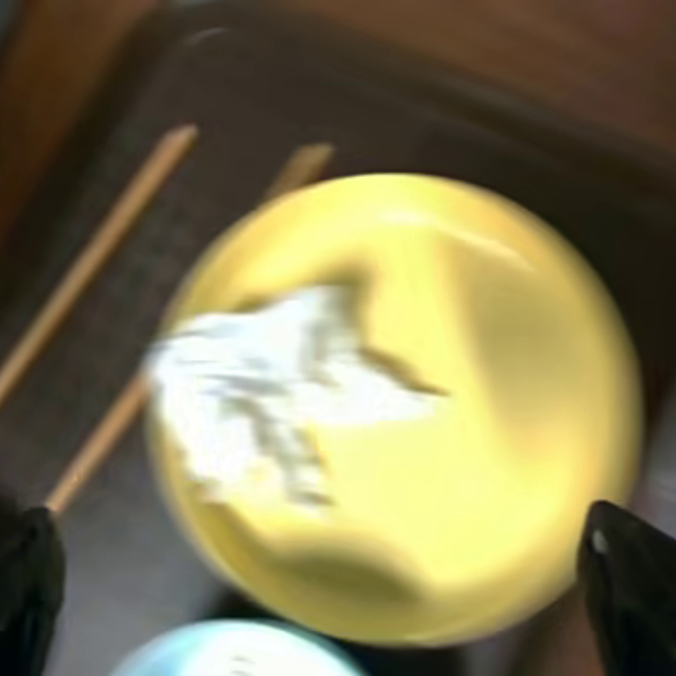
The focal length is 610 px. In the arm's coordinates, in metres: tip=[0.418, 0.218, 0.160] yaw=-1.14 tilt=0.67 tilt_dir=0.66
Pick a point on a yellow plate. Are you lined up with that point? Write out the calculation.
Yellow plate: pixel (434, 556)
Going straight down, the gripper lands at: (380, 505)
Error right in the picture ≈ 0.022 m
Error up in the picture ≈ -0.020 m
Picture right, in the arm's axes = (cos(yaw), sin(yaw)) = (cos(-1.14), sin(-1.14)) = (0.418, -0.909)
Picture up, in the arm's axes = (-sin(yaw), cos(yaw)) = (0.909, 0.418)
Move = error right × picture right + error up × picture up = 0.022 × (0.418, -0.909) + (-0.020) × (0.909, 0.418) = (-0.009, -0.028) m
Goal = tip + move = (0.418, 0.218) + (-0.009, -0.028) = (0.409, 0.190) m
Distance to move = √((-0.009)² + (-0.028)²) = 0.029 m
Lined up (within 0.02 m)? 0.029 ≥ 0.02, so no
